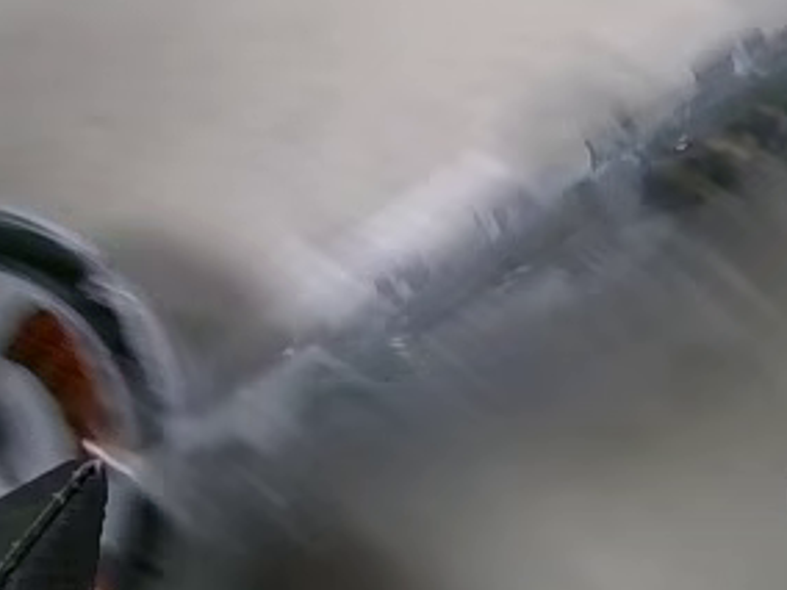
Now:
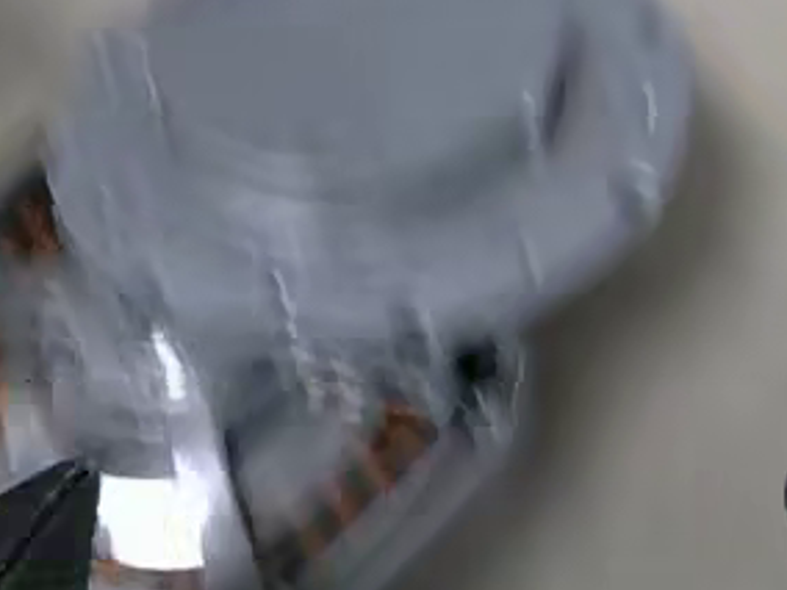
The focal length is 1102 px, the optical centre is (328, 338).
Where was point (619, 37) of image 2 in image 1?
moved
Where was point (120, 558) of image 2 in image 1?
out of view
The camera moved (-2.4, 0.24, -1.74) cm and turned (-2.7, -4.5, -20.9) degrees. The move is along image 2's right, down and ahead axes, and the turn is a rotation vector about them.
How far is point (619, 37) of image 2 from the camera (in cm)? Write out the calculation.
Same point in image 1: it moved, so can't triangulate
Depth ≈ 14.4 cm
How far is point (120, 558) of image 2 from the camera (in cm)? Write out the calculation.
Same point in image 1: out of view, so can't triangulate
Depth ≈ 13.9 cm
